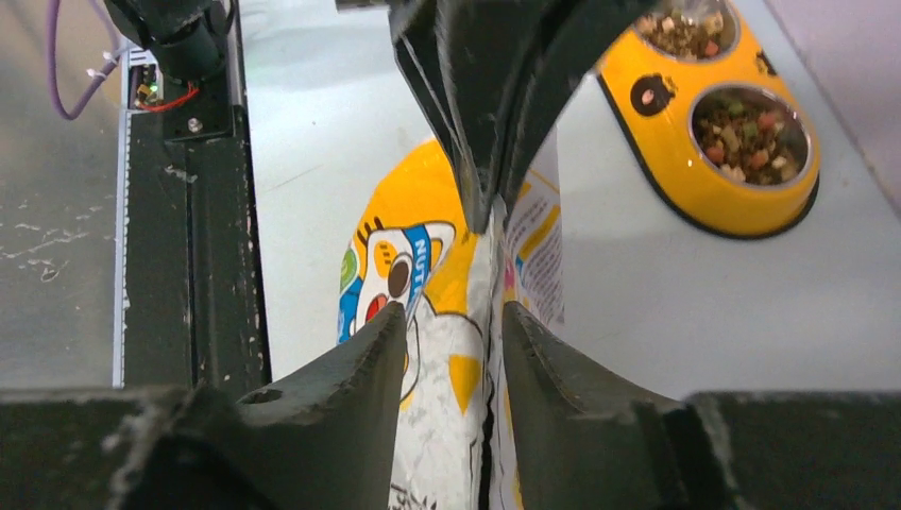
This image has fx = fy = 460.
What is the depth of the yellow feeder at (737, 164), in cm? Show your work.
Physical size ≈ 24.1 cm
Edge pixels: (665, 52), (780, 232)
Size in pixels = √((780 - 665)² + (232 - 52)²) = 214 px
Distance = focal length · physical size / size in pixels = 460 · 24.1 / 214 = 51.8 cm
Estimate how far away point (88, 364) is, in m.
0.404
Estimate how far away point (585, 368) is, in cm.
9.0
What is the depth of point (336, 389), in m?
0.080
